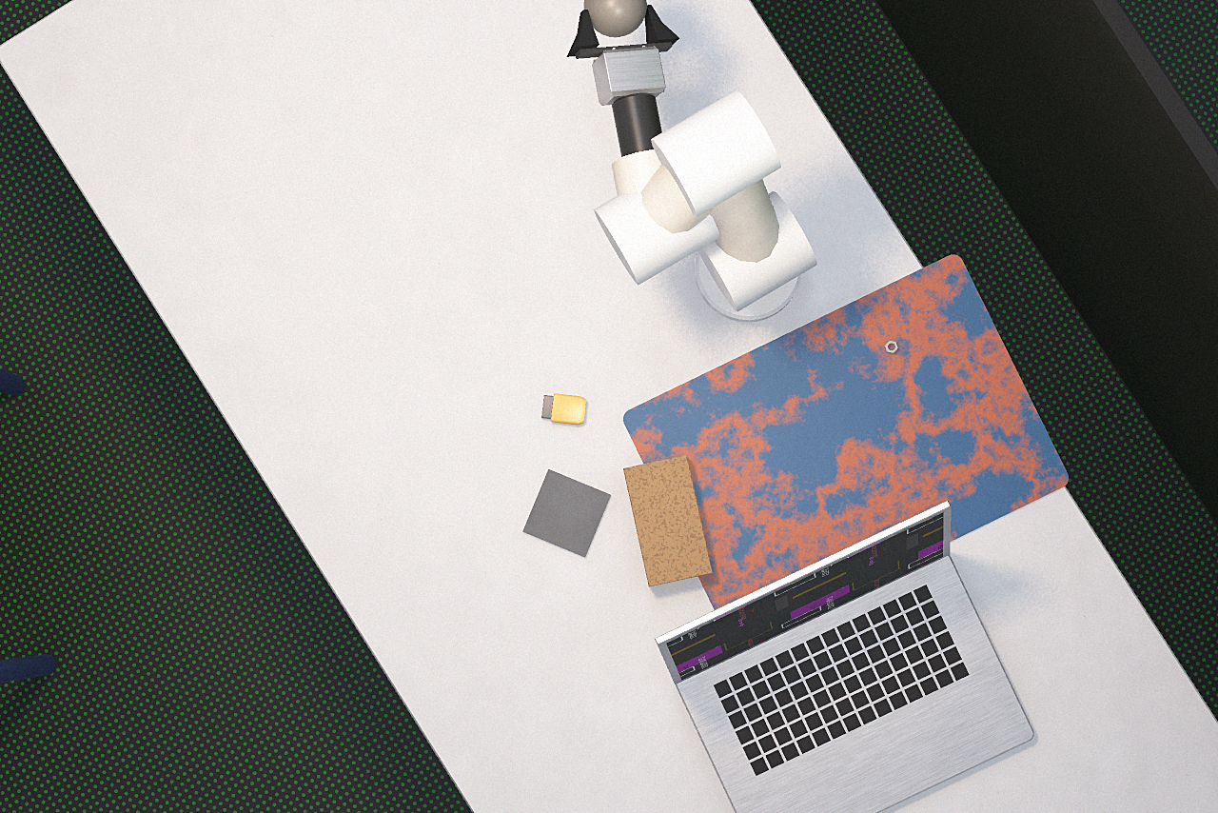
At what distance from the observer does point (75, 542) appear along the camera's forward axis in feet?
12.365

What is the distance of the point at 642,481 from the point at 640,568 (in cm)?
10.2

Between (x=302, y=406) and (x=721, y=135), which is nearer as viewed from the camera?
(x=721, y=135)

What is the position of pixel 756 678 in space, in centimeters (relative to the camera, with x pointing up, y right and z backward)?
(-30.3, 16.5, -311.2)

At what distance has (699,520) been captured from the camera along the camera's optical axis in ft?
10.182

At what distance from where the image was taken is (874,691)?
10.207 feet

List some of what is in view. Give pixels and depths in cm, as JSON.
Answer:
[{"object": "tile", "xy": [566, 513], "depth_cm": 313.3}, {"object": "laptop", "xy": [848, 679], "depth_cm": 311.2}]

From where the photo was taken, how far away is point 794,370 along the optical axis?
3145 millimetres

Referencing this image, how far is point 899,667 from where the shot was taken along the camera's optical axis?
311.3 cm

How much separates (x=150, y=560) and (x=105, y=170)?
770 millimetres

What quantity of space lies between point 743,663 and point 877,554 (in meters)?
0.234

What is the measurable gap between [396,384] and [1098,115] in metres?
0.837

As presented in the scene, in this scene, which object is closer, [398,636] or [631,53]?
[631,53]

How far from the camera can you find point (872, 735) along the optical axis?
3.109 meters

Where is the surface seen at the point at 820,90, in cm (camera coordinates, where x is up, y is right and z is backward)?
(43.0, 28.9, -380.7)

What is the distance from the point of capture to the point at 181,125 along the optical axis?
3165 mm

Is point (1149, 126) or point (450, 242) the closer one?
point (1149, 126)

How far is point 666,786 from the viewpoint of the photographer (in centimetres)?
311.8
